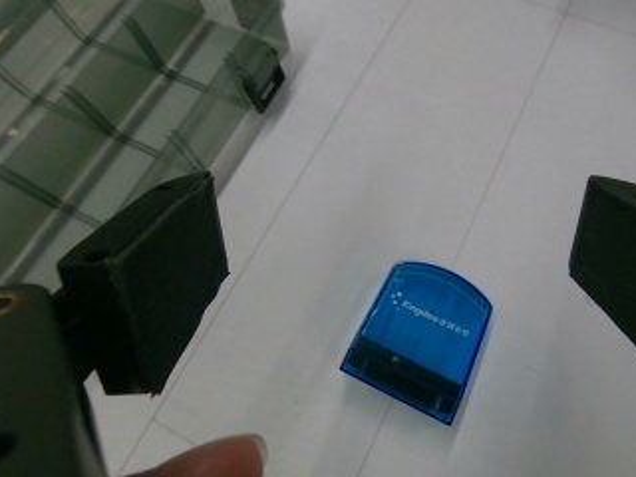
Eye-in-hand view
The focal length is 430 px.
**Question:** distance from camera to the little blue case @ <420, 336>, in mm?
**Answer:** Seen from the camera, the little blue case @ <420, 336> lies at a depth of 182 mm.

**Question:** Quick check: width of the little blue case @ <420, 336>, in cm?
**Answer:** The little blue case @ <420, 336> is approximately 4.9 cm in width.

